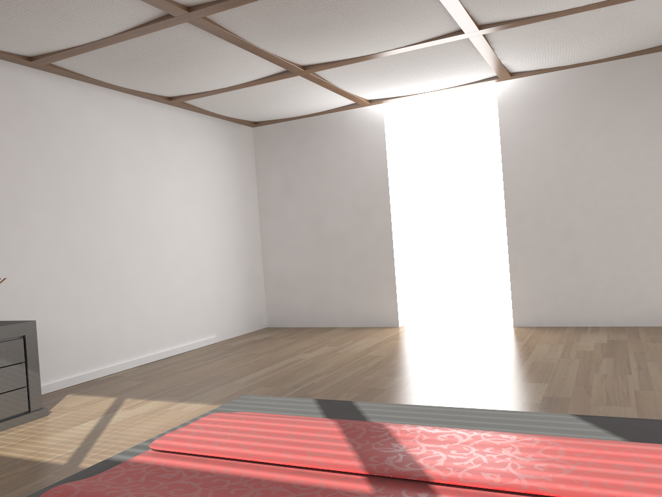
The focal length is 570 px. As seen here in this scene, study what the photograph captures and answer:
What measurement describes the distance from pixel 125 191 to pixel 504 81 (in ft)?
12.4

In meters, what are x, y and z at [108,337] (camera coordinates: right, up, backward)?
(-1.87, -0.75, -4.81)

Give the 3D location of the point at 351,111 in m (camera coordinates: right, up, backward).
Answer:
(0.23, 1.53, -6.40)

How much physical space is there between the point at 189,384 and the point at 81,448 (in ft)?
4.28

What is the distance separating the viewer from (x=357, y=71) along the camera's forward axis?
4.73 m

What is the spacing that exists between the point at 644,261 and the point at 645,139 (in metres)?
1.09

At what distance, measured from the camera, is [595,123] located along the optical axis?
17.5 feet

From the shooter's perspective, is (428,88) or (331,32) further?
(428,88)

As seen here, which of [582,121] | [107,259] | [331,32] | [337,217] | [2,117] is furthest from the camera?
[337,217]

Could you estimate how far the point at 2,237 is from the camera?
13.2 feet

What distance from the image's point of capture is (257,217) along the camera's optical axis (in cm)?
696

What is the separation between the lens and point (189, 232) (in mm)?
5824

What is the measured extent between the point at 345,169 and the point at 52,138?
3.07 metres

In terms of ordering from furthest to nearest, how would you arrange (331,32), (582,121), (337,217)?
(337,217), (582,121), (331,32)

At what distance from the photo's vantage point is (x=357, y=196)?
6.41 metres

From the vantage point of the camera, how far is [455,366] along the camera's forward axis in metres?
4.16

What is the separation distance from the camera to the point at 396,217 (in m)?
6.39

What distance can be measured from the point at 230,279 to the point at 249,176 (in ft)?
4.28

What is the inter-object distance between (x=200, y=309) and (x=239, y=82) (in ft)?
7.74

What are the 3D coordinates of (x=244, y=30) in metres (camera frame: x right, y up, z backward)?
(-0.56, 1.41, -3.71)

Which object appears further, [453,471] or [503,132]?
[503,132]

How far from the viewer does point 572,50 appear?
4.48 metres

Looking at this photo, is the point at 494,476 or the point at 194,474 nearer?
the point at 494,476
